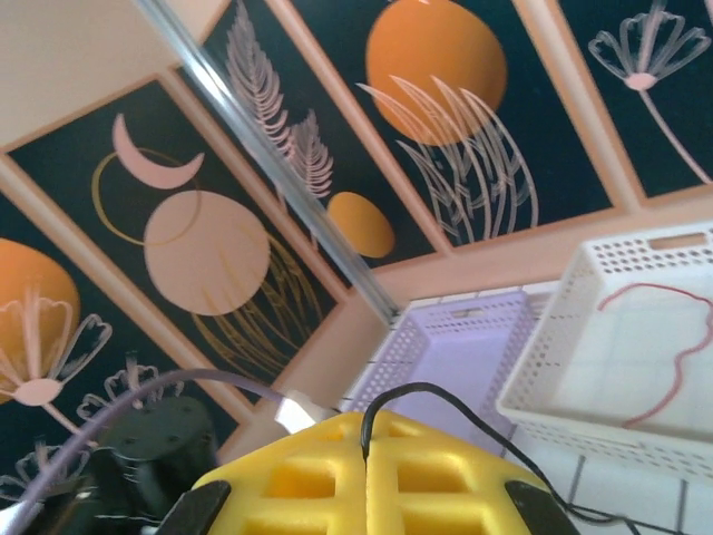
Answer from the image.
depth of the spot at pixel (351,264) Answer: 1073 millimeters, roughly.
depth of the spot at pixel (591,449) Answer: 483 millimeters, roughly.
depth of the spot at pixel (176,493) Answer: 262 millimeters, roughly.
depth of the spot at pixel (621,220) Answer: 665 millimeters, roughly.
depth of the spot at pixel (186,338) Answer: 821 millimeters, roughly.
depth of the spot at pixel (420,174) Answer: 813 millimeters, roughly.
